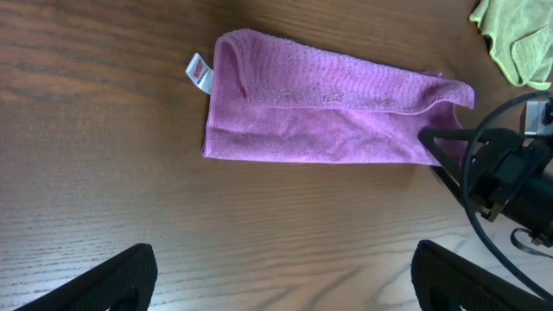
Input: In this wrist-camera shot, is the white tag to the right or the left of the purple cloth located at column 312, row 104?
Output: left
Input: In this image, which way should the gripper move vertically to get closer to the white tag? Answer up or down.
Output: up
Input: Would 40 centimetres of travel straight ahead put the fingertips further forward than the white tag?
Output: yes
